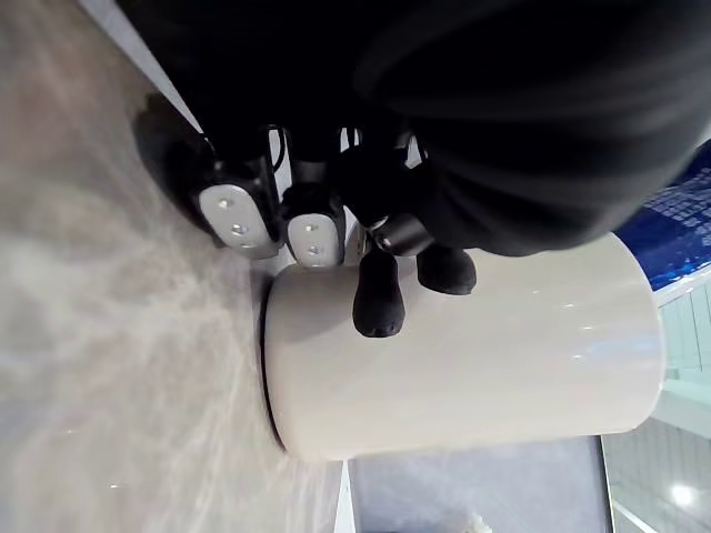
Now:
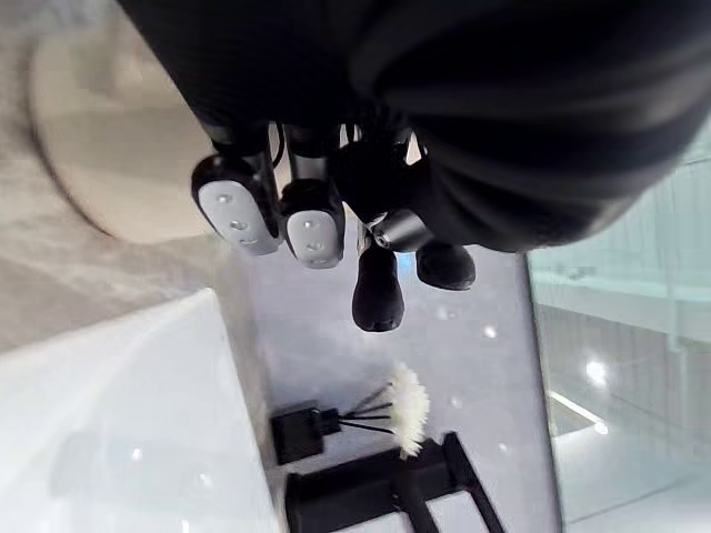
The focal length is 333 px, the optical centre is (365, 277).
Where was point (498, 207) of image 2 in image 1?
on the gripper
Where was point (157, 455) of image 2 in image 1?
out of view
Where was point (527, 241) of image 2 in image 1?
on the gripper
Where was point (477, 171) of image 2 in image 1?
on the gripper
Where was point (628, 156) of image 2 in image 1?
on the gripper
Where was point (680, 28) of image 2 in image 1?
on the gripper
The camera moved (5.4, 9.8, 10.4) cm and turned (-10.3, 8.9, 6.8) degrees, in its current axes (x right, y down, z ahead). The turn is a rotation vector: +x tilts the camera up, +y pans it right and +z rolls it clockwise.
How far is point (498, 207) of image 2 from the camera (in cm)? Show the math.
Same point in image 1: it moves with the camera, so can't triangulate
Estimated depth ~ 6.0 cm
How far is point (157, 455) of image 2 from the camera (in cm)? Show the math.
Same point in image 1: out of view, so can't triangulate
Estimated depth ~ 20.1 cm
